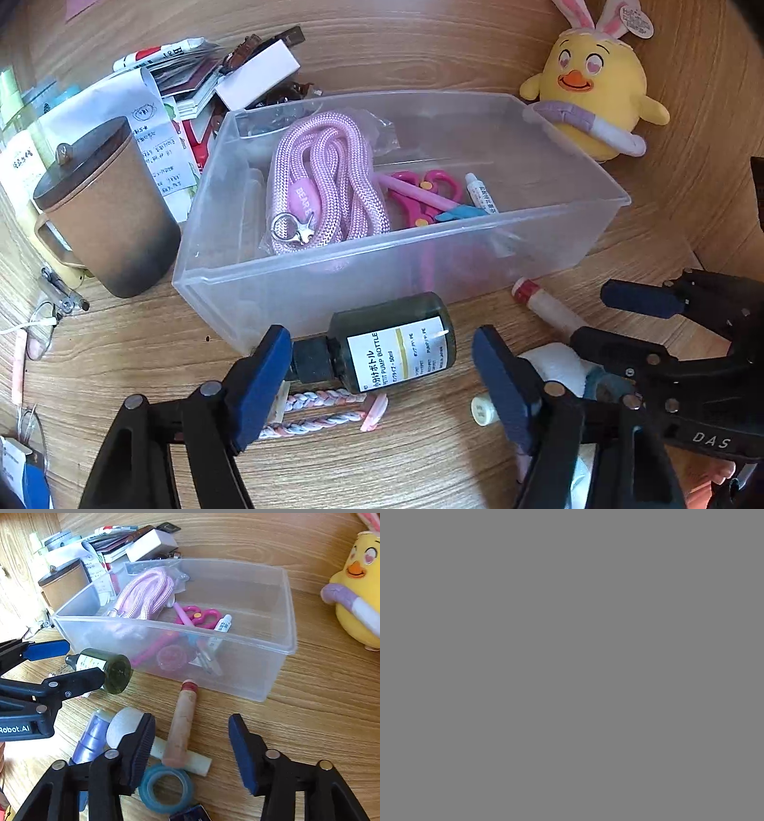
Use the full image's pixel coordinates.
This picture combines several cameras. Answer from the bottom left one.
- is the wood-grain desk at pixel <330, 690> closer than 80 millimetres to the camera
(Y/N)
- N
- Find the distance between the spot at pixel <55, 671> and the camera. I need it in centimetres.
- About 23 centimetres
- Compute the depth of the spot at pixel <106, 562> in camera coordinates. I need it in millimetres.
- About 277 millimetres
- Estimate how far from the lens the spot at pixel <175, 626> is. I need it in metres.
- About 0.13 metres
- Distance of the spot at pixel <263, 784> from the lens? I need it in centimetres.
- About 6 centimetres
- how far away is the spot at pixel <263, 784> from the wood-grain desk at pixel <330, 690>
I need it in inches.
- About 6 inches
